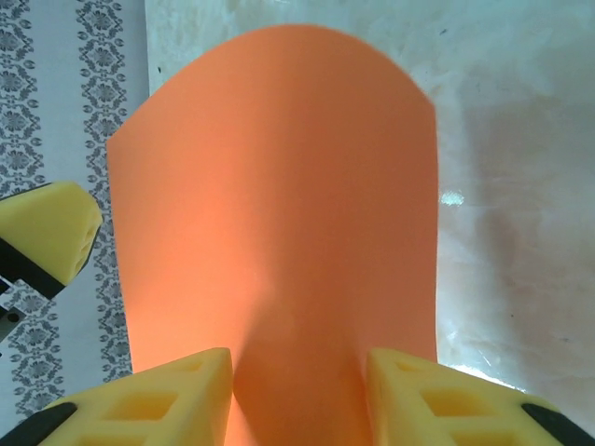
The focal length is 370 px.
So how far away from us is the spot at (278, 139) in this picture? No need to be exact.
9 centimetres

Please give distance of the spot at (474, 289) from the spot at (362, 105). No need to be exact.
12 centimetres

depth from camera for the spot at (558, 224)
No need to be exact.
15 centimetres

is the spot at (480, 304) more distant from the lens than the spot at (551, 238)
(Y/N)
Y

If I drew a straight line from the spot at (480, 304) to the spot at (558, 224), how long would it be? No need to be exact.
5 centimetres

